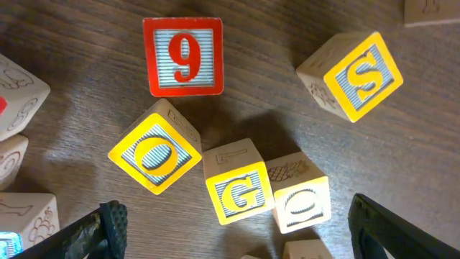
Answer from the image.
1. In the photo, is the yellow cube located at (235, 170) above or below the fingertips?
Above.
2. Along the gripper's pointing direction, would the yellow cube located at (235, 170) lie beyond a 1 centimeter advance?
Yep
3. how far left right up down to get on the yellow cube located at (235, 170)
0.3 centimeters right and 0.5 centimeters up.
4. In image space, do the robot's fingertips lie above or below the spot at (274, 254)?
Above.
